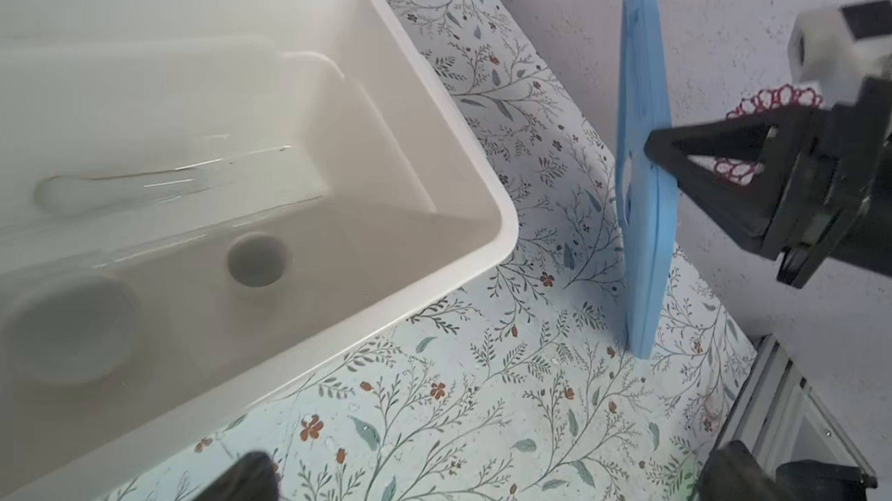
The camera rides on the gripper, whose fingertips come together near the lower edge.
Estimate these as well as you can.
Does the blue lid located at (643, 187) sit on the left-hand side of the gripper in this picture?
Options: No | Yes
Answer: No
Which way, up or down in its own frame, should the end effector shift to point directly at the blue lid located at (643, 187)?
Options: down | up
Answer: down
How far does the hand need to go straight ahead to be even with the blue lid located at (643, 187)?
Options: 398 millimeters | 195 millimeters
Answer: 195 millimeters
